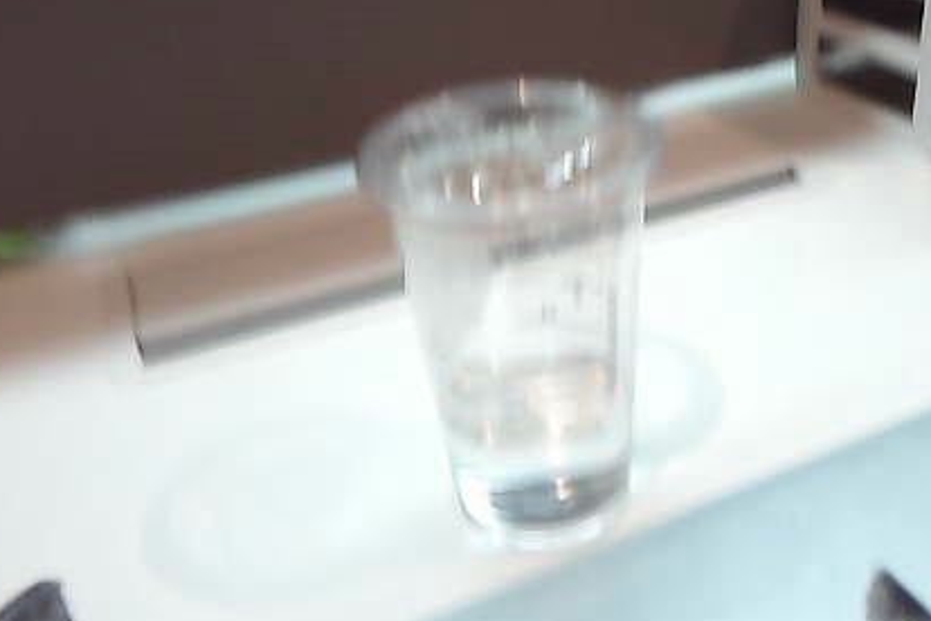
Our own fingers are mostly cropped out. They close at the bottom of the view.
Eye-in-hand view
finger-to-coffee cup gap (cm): 20.6
